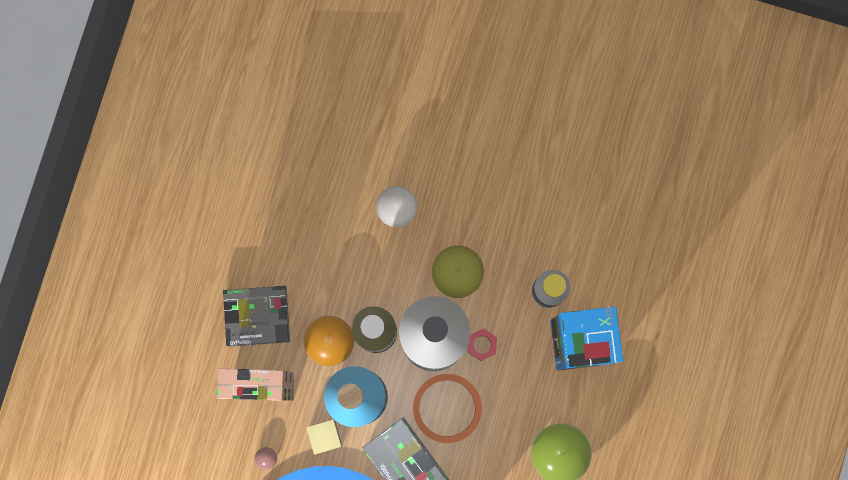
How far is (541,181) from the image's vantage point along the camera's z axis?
2.181 metres

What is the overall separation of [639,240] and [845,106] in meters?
0.346

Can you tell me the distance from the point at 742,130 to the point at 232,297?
743 mm

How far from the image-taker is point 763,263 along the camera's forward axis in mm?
2169

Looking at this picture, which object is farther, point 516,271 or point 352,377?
point 516,271

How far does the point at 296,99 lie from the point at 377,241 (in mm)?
230

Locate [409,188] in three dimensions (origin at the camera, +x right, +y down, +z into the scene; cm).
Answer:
(-2.0, -7.2, 218.0)

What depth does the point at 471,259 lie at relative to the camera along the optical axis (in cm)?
211.0

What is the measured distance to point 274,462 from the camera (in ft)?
6.951

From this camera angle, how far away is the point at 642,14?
2.205 meters

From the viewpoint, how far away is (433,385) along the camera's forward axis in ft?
7.060

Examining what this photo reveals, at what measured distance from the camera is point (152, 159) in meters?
2.184

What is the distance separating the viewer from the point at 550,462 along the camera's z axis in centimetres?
207.1

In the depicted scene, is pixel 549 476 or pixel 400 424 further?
pixel 549 476

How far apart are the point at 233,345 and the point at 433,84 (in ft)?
1.497

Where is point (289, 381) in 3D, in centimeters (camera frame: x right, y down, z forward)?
(-17.8, 18.8, 208.0)
